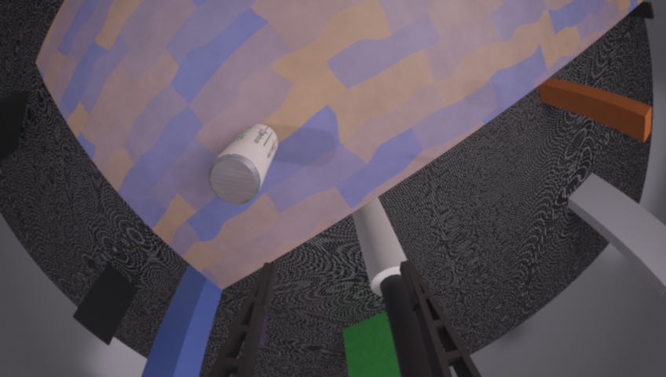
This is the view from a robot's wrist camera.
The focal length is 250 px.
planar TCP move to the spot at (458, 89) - Right by 19.0 centimeters, up by 8.4 centimeters.
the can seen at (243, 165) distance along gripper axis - 10.6 centimeters.
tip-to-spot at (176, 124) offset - Left by 23.3 centimeters, up by 4.0 centimeters, forward by 23.1 centimeters.
